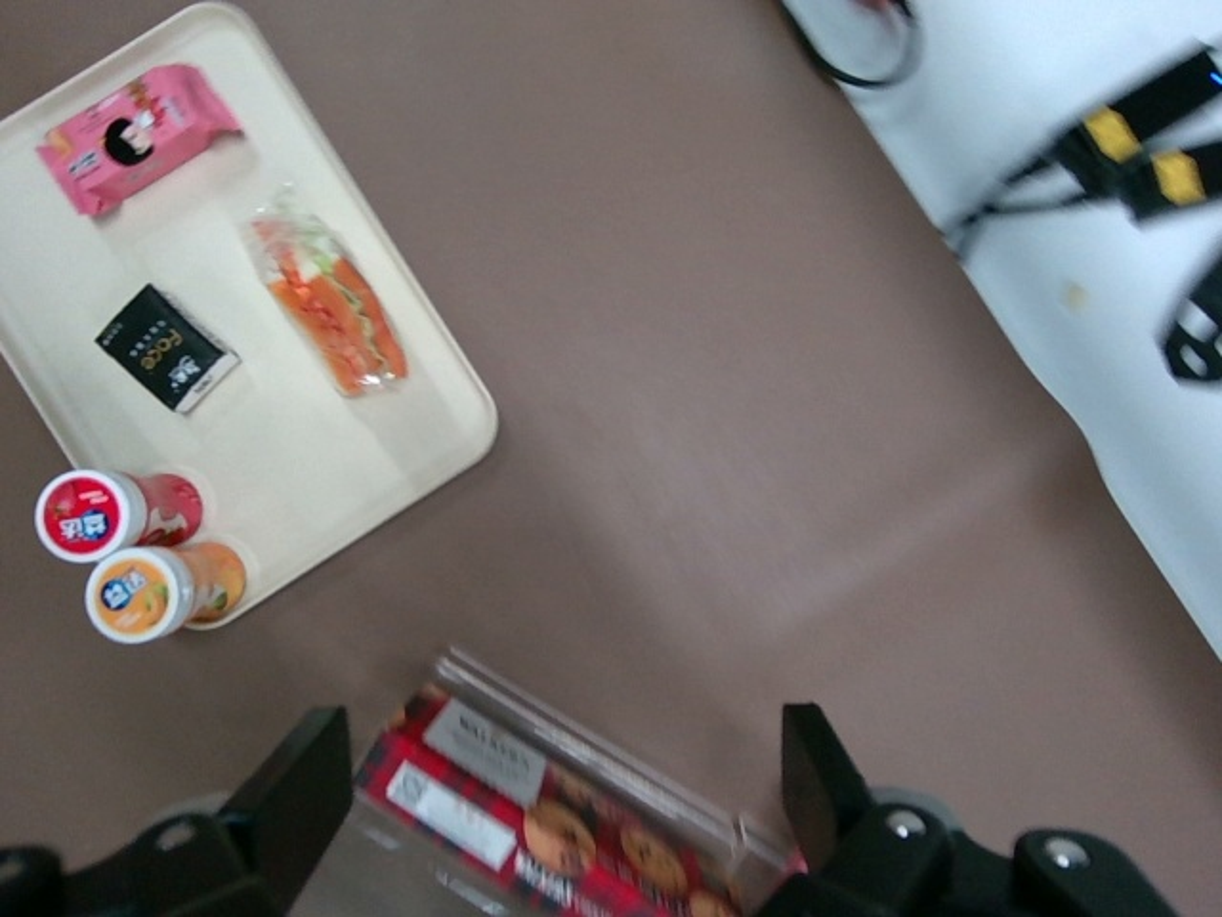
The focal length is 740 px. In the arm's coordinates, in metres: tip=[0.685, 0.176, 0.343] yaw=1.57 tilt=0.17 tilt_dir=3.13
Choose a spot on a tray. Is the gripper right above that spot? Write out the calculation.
Tray: pixel (302, 467)
Where the gripper would land: (608, 559)
Gap right in the image: about -0.210 m
Gap up in the image: about 0.067 m
Image right, in the arm's axes = (cos(yaw), sin(yaw)) = (cos(1.57), sin(1.57)) = (0.001, 1.000)
Image up, in the arm's axes = (-sin(yaw), cos(yaw)) = (-1.000, 0.001)
Move = gap right * image right + gap up * image up = -0.210 * (0.001, 1.000) + 0.067 * (-1.000, 0.001) = (-0.067, -0.210) m
Target = tip + move = (0.685, 0.176) + (-0.067, -0.210) = (0.618, -0.034) m
Distance to move = sqrt((-0.067)^2 + (-0.210)^2) = 0.220 m
Lined up (within 0.02 m)? 0.220 >= 0.02, so no
